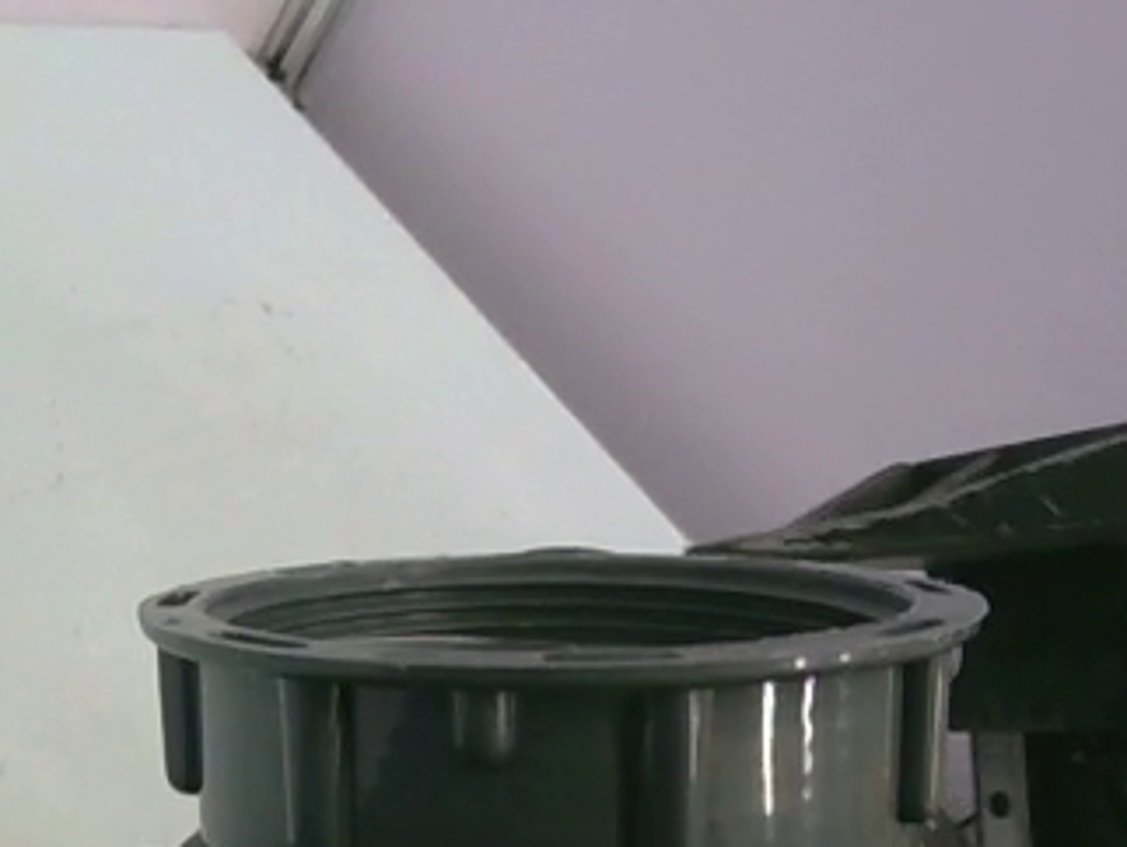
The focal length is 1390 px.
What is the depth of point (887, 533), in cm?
24.7
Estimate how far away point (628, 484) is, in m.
0.867
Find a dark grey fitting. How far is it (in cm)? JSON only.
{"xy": [554, 743], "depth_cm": 8.8}
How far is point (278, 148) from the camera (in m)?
0.866
